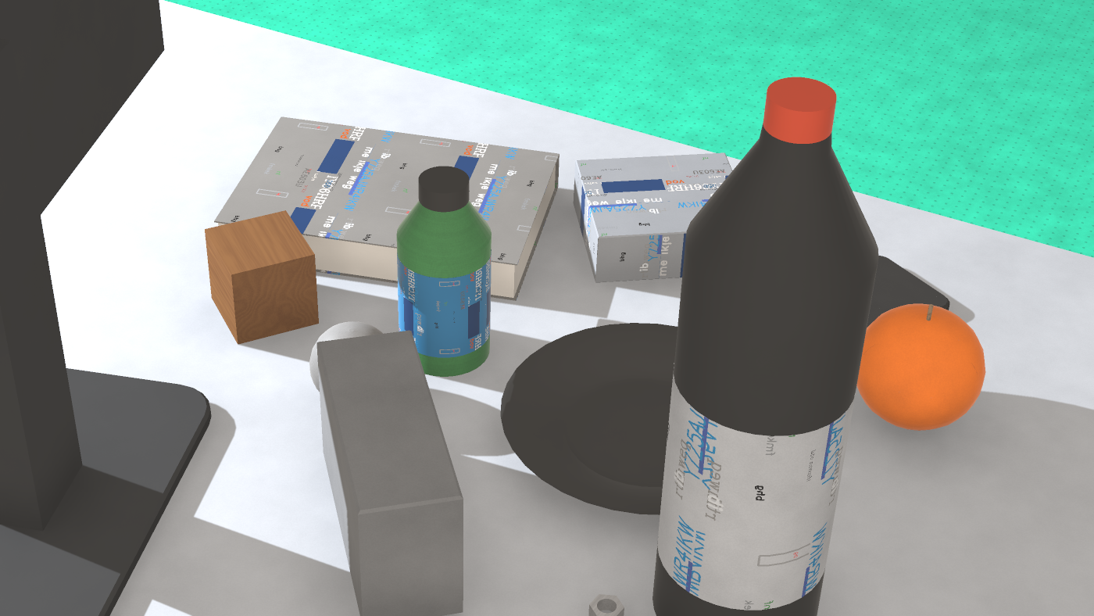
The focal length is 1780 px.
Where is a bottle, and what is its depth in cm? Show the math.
Pixel: (445, 275)
Opposite edges: (444, 166), (444, 376)
Span in the image = 376 - 166 = 210 px
True span ≈ 13.3 cm
Depth = focal length × true span / span in the image = 1780 × 13.3 / 210 = 112.7 cm
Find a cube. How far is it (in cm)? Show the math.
Pixel: (262, 277)
Opposite edges: (250, 219), (276, 334)
Span in the image = √((276 - 250)² + (334 - 219)²) = 118 px
True span ≈ 7.5 cm
Depth = focal length × true span / span in the image = 1780 × 7.5 / 118 = 113.1 cm
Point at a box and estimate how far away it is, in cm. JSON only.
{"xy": [642, 211], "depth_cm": 118.5}
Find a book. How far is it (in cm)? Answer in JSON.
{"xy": [378, 188], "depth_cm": 121.3}
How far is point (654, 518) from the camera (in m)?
1.001
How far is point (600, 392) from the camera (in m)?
1.084
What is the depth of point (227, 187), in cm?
126.2
